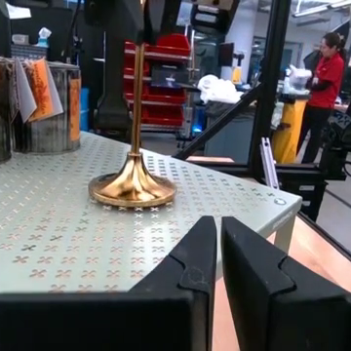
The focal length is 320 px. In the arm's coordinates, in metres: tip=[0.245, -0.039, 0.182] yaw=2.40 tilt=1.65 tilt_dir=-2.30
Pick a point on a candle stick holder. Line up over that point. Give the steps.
Candle stick holder: at (134, 185)
Spot straight below the gripper: (204, 342)
Offset right in the image ≈ -0.051 m
Offset up in the image ≈ 0.127 m
Image right, in the arm's axes = (cos(yaw), sin(yaw)) = (cos(2.40), sin(2.40)) = (-0.737, 0.675)
Image up, in the arm's axes = (-sin(yaw), cos(yaw)) = (-0.675, -0.737)
Move = offset right × image right + offset up × image up = -0.051 × (-0.737, 0.675) + 0.127 × (-0.675, -0.737) = (-0.048, -0.128) m
New position = tip + move = (0.245, -0.039) + (-0.048, -0.128) = (0.197, -0.167) m
Distance to move = √((-0.048)² + (-0.128)²) = 0.137 m
Lined up before the move (within 0.02 m)? 0.137 ≥ 0.02, so no
